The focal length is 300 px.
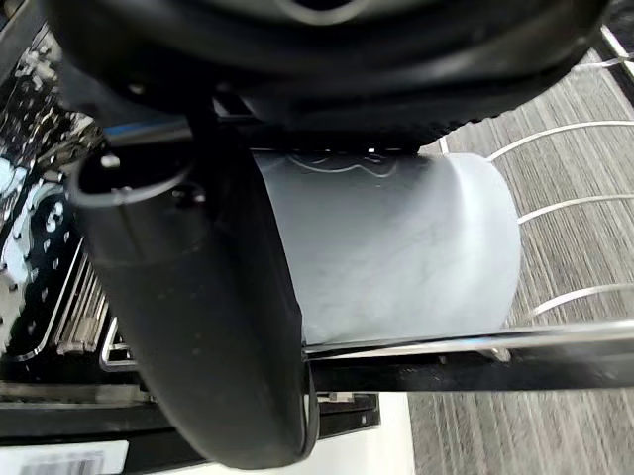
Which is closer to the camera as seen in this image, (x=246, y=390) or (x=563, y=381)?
(x=246, y=390)

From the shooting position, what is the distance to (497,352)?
91mm

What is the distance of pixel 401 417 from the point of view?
504 millimetres

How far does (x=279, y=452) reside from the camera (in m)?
0.073

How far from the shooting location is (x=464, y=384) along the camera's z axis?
0.323ft

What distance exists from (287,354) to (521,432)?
22.14 inches

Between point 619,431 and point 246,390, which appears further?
point 619,431

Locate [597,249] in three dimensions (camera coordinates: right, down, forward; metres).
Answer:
(0.478, 0.013, 0.517)

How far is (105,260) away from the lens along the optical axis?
0.148 feet

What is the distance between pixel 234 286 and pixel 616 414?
2.012ft

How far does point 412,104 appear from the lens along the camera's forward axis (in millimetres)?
55

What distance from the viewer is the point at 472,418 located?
0.488 m

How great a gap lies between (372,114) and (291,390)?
63 mm

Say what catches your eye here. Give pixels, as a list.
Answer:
- cup (396,248)
- rack wire (475,341)

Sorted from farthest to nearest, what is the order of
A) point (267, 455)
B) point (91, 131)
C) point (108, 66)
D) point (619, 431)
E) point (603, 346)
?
point (619, 431) > point (91, 131) > point (603, 346) > point (267, 455) > point (108, 66)

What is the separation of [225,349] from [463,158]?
122 mm

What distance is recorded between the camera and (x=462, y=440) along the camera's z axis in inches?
18.99

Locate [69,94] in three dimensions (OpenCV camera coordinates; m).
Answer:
(-0.039, -0.023, 0.046)
